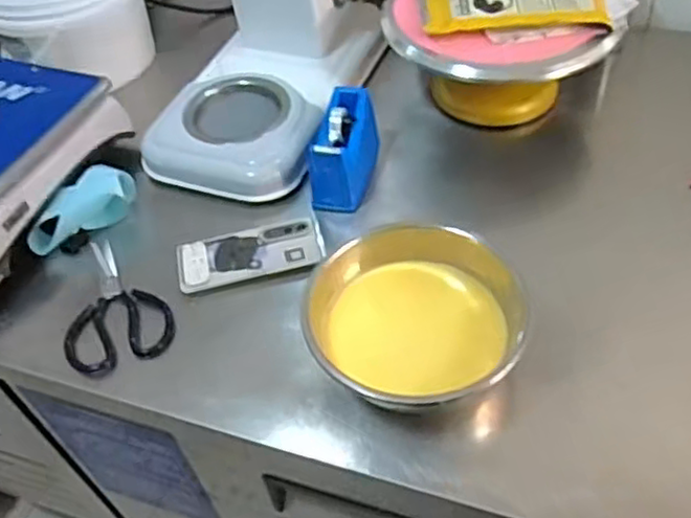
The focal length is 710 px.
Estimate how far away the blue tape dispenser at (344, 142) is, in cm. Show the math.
Edge pixels: (360, 86), (329, 212)
Actual span across the view ≈ 15.8 cm
Span in pixels = √((360 - 329)² + (212 - 86)²) = 130 px
Distance from the camera = focal length × actual span / span in pixels = 710 × 15.8 / 130 = 86.3 cm
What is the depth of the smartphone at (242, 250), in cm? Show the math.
Edge pixels: (178, 271), (323, 238)
Actual span across the view ≈ 17.2 cm
Span in pixels = √((323 - 178)² + (271 - 238)²) = 149 px
Distance from the camera = focal length × actual span / span in pixels = 710 × 17.2 / 149 = 82.0 cm
